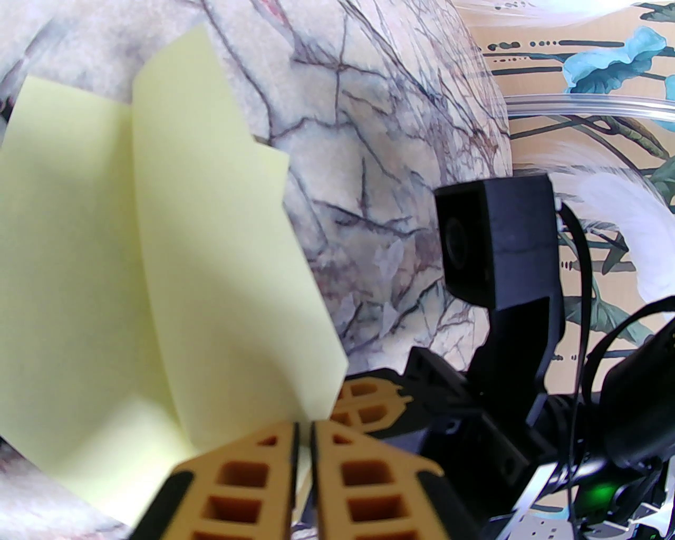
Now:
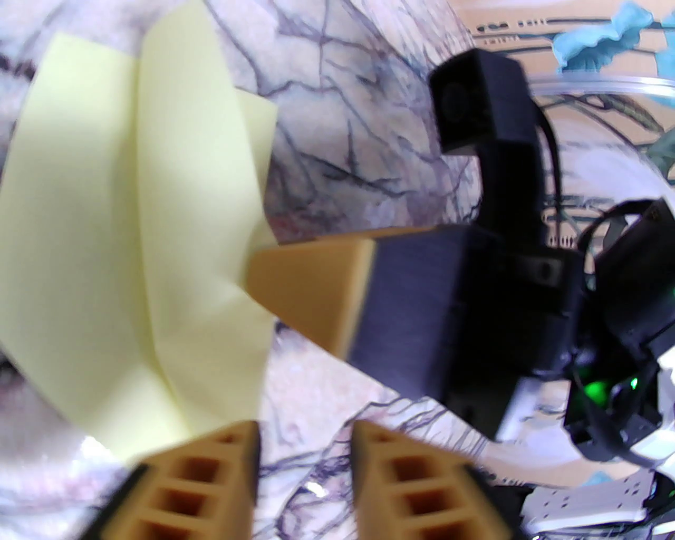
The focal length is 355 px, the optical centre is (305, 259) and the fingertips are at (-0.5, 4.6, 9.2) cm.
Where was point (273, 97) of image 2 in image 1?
[286, 137]
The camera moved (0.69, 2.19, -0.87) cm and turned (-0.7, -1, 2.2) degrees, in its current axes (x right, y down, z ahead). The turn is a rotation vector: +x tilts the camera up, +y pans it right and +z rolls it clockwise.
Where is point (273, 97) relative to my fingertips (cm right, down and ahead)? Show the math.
Same point in image 1: (286, 137)
Lens distortion: too large to triangulate
Estimated depth ≈ 14.5 cm
Right of the camera ≈ -1.4 cm
Down from the camera ≈ -7.2 cm
Offset = (right, down, depth) − fingertips = (-1.4, -7.2, 14.5) − (-0.5, 4.6, 9.2) = (-0.9, -11.8, 5.3) cm
If I closed now, would that point be between the fingertips? no
